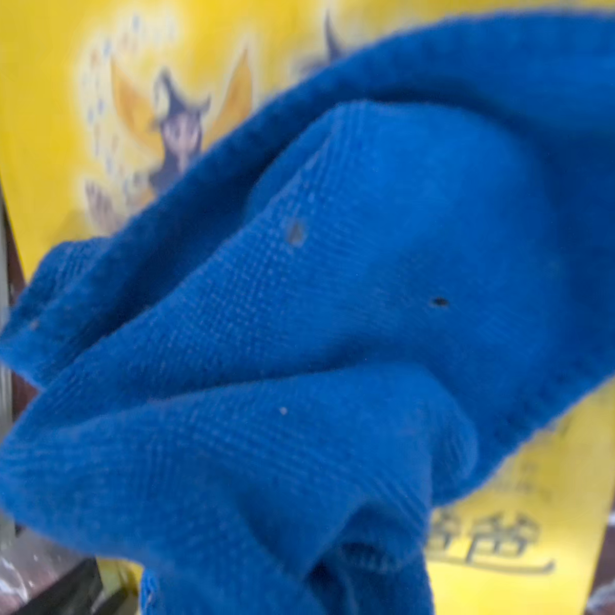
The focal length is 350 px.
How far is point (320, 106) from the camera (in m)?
0.065
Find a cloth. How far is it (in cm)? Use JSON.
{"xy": [470, 219], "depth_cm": 6.1}
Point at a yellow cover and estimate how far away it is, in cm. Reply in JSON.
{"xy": [115, 84], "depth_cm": 7.5}
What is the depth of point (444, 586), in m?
0.097
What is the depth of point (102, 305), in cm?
7.3
